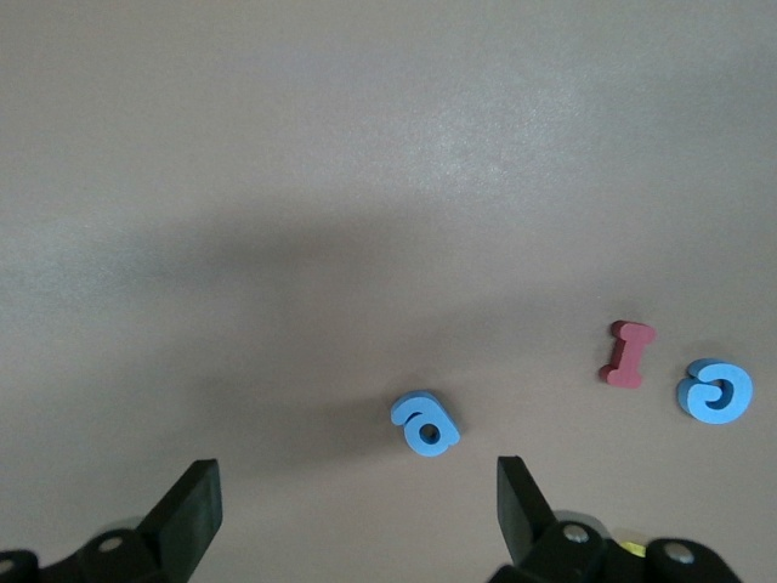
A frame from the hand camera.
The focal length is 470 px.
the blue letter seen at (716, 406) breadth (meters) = 0.031
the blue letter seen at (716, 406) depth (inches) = 9.1
